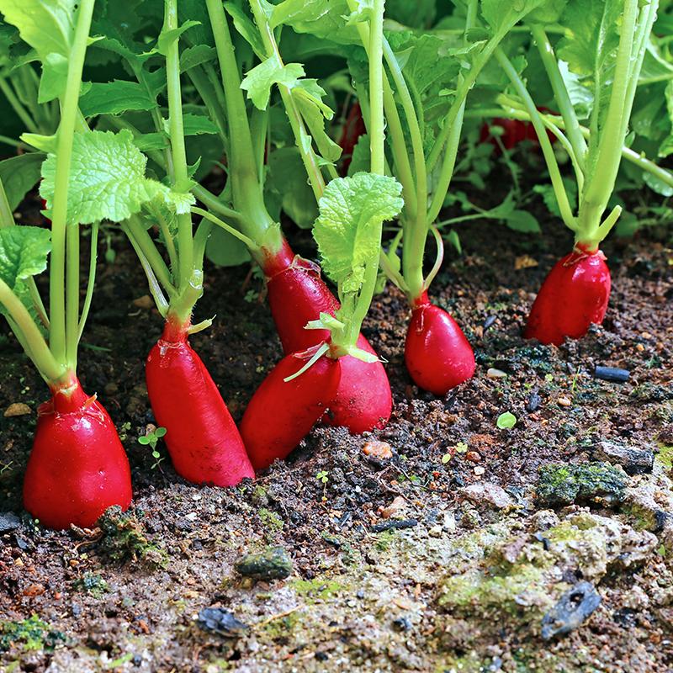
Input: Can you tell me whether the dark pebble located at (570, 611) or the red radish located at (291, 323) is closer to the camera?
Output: The dark pebble.
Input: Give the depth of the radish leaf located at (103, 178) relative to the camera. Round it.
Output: 36 cm.
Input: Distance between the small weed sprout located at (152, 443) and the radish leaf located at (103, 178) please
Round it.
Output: 9 cm.
